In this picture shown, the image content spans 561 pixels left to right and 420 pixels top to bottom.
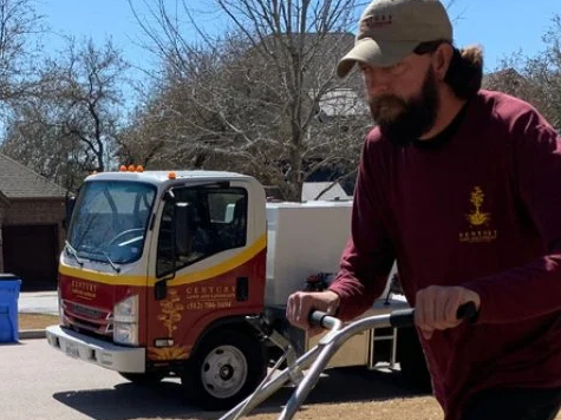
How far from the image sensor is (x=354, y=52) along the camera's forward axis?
2737mm

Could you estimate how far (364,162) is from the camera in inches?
125

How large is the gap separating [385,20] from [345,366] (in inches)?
295

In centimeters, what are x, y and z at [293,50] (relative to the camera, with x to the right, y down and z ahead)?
(21, -271, 1635)

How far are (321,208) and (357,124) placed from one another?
768cm

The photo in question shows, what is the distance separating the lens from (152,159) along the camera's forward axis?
24956 mm

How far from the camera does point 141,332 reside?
891cm

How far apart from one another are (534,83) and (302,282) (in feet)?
60.3

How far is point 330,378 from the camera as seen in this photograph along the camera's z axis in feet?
38.0

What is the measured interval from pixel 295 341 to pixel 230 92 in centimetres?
955

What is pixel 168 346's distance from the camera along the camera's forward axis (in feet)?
29.7

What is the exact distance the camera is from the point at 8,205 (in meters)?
32.3

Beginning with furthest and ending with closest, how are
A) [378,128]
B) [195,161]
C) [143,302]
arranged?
[195,161], [143,302], [378,128]

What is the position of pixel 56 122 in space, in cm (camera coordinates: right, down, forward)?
(-851, -336, 3580)

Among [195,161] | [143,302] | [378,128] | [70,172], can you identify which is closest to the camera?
[378,128]

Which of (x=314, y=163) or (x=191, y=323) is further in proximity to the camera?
(x=314, y=163)

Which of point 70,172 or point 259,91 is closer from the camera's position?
point 259,91

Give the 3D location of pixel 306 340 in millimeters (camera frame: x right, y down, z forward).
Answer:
(225, 1145, 8460)

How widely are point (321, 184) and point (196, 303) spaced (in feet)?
42.0

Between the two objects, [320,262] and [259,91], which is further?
[259,91]

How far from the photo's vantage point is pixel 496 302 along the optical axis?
2369 millimetres

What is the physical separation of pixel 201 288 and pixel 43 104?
1638 centimetres

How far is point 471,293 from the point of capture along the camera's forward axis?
236 cm
